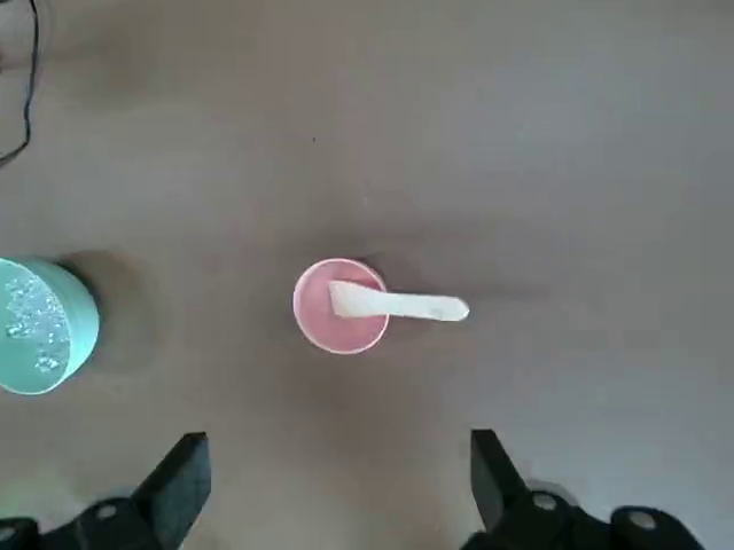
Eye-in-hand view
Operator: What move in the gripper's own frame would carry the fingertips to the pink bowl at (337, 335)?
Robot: 0.032m left, 0.067m down, 0.407m forward
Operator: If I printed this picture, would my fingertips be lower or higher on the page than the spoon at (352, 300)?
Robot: lower
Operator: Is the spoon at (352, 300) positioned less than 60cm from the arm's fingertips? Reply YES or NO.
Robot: YES
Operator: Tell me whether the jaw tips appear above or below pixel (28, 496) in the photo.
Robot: above
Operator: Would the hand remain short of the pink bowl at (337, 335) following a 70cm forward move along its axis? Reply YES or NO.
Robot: NO
